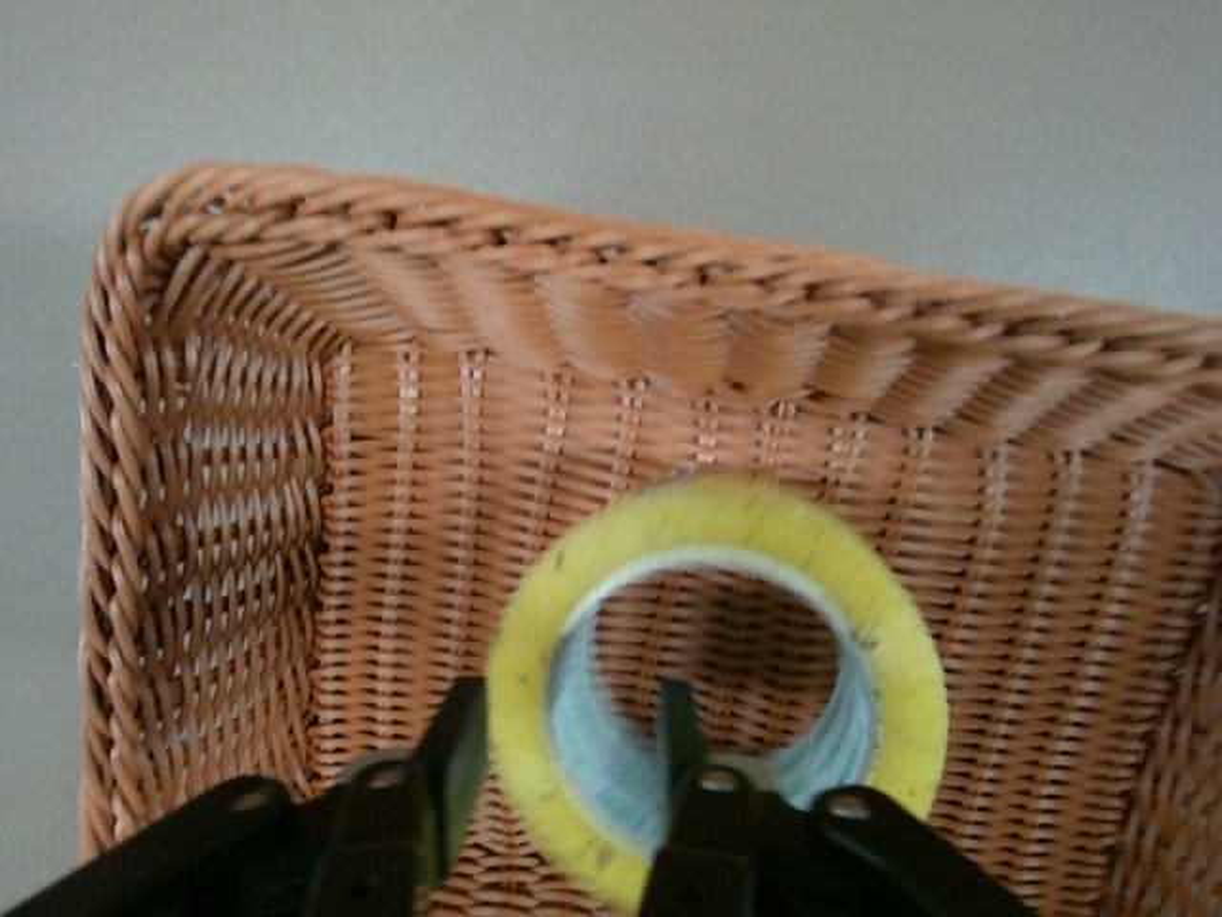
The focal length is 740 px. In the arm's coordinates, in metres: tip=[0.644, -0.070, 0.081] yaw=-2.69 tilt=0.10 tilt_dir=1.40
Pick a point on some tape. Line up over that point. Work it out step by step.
Tape: pixel (579, 772)
Spot straight below the gripper: (582, 694)
Gap right in the image: about 0.000 m
Gap up in the image: about -0.014 m
Image right, in the arm's axes = (cos(yaw), sin(yaw)) = (cos(-2.69), sin(-2.69)) = (-0.900, -0.436)
Image up, in the arm's axes = (-sin(yaw), cos(yaw)) = (0.436, -0.900)
Move = gap right * image right + gap up * image up = 0.000 * (-0.900, -0.436) + (-0.014) * (0.436, -0.900) = (-0.006, 0.013) m
Goal = tip + move = (0.644, -0.070) + (-0.006, 0.013) = (0.638, -0.057) m
Distance to move = sqrt((-0.006)^2 + 0.013^2) = 0.014 m
Lined up already (within 0.02 m)? 0.014 < 0.02, so yes
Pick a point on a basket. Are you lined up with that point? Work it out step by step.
Basket: pixel (363, 390)
Spot straight below the gripper: (582, 694)
Gap right in the image: about -0.072 m
Gap up in the image: about 0.075 m
Image right, in the arm's axes = (cos(yaw), sin(yaw)) = (cos(-2.69), sin(-2.69)) = (-0.900, -0.436)
Image up, in the arm's axes = (-sin(yaw), cos(yaw)) = (0.436, -0.900)
Move = gap right * image right + gap up * image up = -0.072 * (-0.900, -0.436) + 0.075 * (0.436, -0.900) = (0.098, -0.036) m
Goal = tip + move = (0.644, -0.070) + (0.098, -0.036) = (0.742, -0.106) m
Distance to move = sqrt(0.098^2 + (-0.036)^2) = 0.104 m
Lined up (within 0.02 m)? 0.104 >= 0.02, so no
